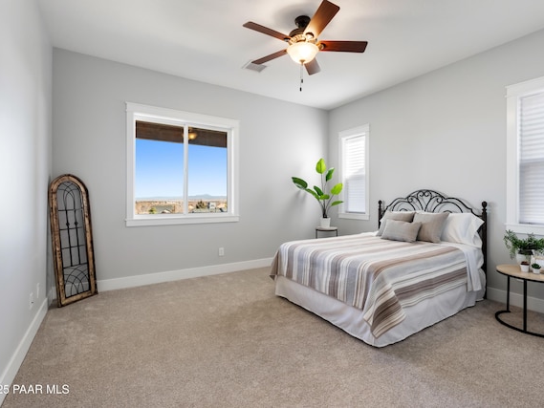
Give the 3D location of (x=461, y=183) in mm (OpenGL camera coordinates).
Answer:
(2417, 256, -3653)

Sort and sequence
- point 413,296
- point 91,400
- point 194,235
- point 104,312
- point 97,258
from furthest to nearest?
point 194,235 → point 97,258 → point 104,312 → point 413,296 → point 91,400

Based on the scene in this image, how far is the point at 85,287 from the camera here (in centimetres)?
366

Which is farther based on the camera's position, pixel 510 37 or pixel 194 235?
pixel 194 235

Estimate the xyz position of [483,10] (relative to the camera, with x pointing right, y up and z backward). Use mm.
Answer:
(1969, 1799, -2662)

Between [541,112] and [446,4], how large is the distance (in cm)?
156

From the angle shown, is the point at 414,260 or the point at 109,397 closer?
the point at 109,397

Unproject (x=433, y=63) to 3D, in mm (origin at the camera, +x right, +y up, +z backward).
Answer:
(2099, 1824, -3727)

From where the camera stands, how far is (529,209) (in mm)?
3080

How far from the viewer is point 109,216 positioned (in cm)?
384

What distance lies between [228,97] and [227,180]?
131 centimetres

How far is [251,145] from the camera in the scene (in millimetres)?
4910

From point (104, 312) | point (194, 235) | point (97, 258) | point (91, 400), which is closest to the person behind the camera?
point (91, 400)

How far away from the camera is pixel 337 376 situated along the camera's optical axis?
1.92 metres

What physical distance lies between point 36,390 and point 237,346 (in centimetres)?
128

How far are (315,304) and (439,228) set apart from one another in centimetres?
176

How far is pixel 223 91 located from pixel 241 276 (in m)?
2.90

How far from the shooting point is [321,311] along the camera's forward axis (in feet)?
9.33

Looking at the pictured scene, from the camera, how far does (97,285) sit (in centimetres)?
372

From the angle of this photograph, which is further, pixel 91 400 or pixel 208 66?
pixel 208 66

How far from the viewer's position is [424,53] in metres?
3.48

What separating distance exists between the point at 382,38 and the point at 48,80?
3.70 metres

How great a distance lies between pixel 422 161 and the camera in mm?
4132
